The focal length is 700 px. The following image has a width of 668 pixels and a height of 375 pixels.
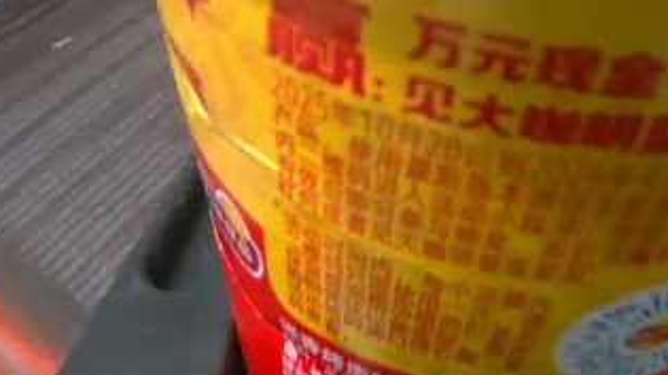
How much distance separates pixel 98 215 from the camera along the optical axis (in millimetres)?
521

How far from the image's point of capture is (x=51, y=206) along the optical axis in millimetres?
531

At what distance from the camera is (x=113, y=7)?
64.7 centimetres

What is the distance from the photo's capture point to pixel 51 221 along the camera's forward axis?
52.3 cm

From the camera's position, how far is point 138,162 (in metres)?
0.543

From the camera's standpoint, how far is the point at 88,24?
2.095 ft
